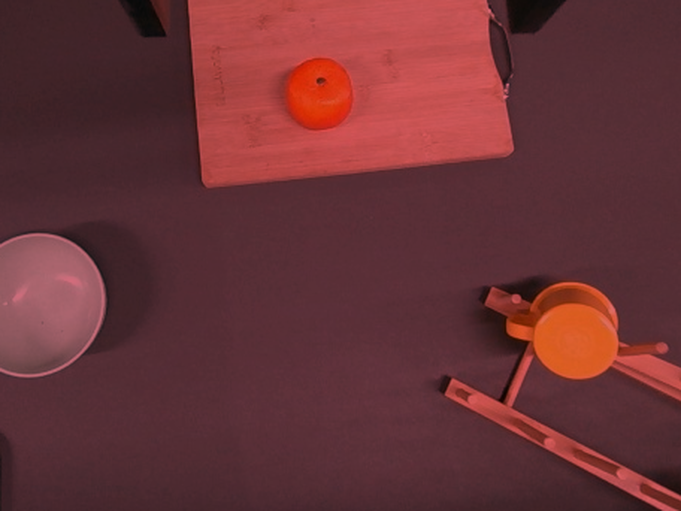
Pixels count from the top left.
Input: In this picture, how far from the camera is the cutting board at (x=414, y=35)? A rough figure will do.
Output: ~63 cm.
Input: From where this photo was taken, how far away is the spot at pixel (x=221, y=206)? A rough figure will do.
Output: ~60 cm.
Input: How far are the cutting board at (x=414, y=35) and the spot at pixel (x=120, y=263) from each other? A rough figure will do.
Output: ~40 cm.
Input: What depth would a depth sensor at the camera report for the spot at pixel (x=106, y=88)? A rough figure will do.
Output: ~61 cm.
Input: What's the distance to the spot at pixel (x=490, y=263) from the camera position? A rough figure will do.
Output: ~62 cm.
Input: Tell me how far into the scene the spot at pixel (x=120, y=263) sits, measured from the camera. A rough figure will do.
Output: ~59 cm.
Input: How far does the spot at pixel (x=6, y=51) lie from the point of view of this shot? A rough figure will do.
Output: ~60 cm.
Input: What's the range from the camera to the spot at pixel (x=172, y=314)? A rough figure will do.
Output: ~59 cm.
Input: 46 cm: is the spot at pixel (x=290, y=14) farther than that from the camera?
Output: Yes.
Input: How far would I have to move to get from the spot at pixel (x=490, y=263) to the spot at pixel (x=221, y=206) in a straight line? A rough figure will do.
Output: ~29 cm.
